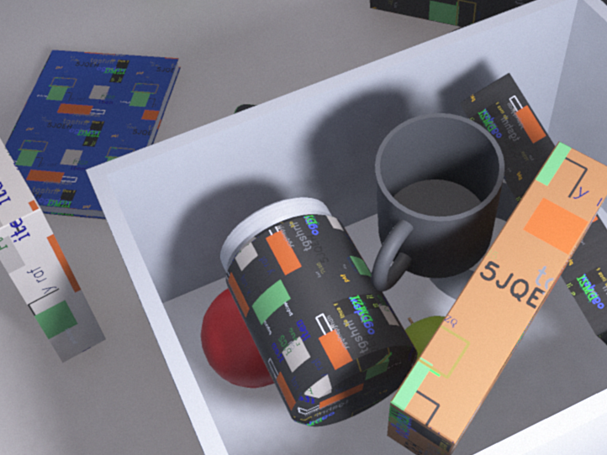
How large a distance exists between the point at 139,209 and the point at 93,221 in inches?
6.76

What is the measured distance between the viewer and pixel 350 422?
648 mm

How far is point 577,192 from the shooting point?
19.08 inches

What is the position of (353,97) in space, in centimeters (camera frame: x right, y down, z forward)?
(3.7, -9.5, 63.9)

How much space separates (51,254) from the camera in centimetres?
60.6

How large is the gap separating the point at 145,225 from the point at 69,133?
0.236m

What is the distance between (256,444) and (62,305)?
0.579ft

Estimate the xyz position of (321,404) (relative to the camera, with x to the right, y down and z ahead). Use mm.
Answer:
(11, 107, 526)

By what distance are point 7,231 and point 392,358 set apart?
261 millimetres

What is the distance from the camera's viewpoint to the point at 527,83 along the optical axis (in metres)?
0.719

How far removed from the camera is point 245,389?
670 mm

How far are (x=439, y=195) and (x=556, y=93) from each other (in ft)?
0.677

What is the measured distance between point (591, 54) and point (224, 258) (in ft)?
1.086

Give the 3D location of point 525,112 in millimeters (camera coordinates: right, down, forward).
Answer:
(153, -80, 605)

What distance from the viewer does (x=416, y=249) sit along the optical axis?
1.815ft

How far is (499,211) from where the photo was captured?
74.3 centimetres

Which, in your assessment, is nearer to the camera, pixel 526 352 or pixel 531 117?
pixel 531 117

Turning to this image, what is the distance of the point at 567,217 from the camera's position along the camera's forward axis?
0.479 meters

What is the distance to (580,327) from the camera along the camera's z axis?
2.238 feet
